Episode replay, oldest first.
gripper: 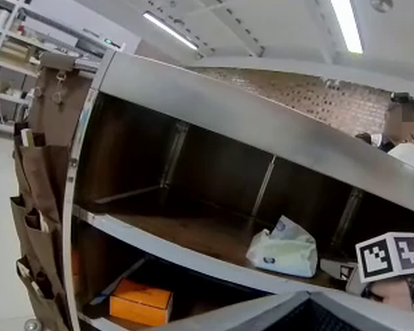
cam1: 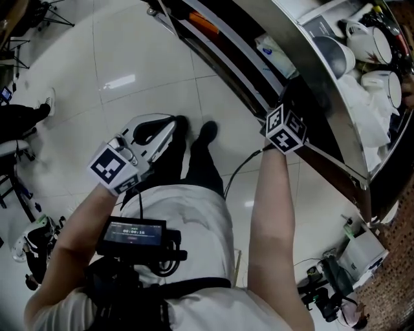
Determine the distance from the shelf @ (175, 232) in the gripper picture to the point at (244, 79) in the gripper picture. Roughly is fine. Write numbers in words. Three hundred forty-two centimetres
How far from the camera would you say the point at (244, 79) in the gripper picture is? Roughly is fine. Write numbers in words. Three hundred forty-one centimetres
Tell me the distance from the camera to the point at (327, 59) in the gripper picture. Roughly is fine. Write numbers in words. Two hundred thirty-one centimetres
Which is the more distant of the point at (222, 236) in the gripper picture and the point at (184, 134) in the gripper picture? The point at (184, 134) in the gripper picture
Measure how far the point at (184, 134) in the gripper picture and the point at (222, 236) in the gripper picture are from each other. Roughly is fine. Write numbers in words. Forty-three centimetres
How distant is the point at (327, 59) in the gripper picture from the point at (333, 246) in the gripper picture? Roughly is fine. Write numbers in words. Two hundred seventy-one centimetres
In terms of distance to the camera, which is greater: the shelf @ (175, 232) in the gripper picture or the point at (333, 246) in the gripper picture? The point at (333, 246) in the gripper picture
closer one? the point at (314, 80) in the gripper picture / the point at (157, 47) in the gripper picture The point at (314, 80) in the gripper picture
